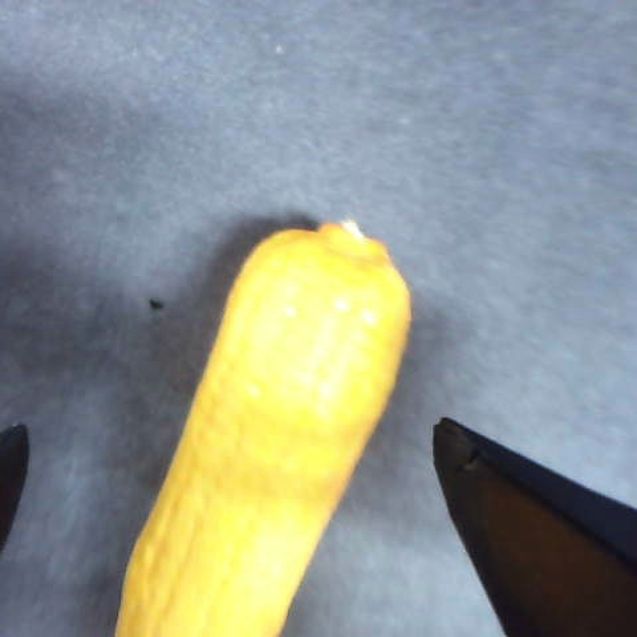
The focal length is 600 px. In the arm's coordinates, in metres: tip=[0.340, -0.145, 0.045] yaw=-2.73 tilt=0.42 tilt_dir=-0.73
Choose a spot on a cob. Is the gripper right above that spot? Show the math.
Cob: at (278, 425)
Spot straight below the gripper: (232, 441)
Offset right in the image: about 0.011 m
Offset up in the image: about 0.005 m
Image right, in the arm's axes = (cos(yaw), sin(yaw)) = (cos(-2.73), sin(-2.73)) = (-0.916, -0.400)
Image up, in the arm's axes = (-sin(yaw), cos(yaw)) = (0.400, -0.916)
Move = offset right * image right + offset up * image up = 0.011 * (-0.916, -0.400) + 0.005 * (0.400, -0.916) = (-0.008, -0.009) m
New position = tip + move = (0.340, -0.145) + (-0.008, -0.009) = (0.332, -0.154) m
Length of the move = sqrt((-0.008)^2 + (-0.009)^2) = 0.012 m
Lined up (within 0.02 m)? 0.012 < 0.02, so yes
